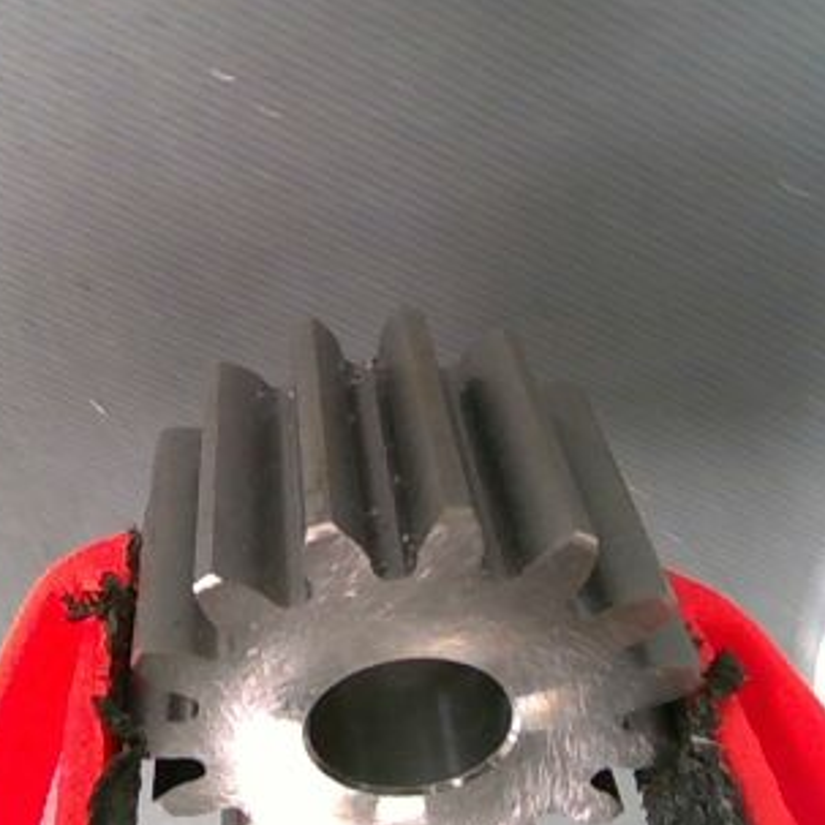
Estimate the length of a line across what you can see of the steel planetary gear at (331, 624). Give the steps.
Actual size ≈ 3.8 cm
Edges: (136, 701), (633, 507)
Apparent size = sqrt((633 - 136)^2 + (701 - 507)^2) = 534 px
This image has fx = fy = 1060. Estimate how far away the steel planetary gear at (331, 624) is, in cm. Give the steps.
Depth = focal length * actual size / apparent size = 1060 * 3.8 / 534 = 7.5 cm
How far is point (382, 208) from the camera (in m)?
0.11
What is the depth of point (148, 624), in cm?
7.4
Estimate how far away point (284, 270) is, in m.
0.12
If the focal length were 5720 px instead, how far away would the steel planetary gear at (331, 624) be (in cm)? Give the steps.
Depth = focal length * actual size / apparent size = 5720 * 3.8 / 534 = 40.7 cm
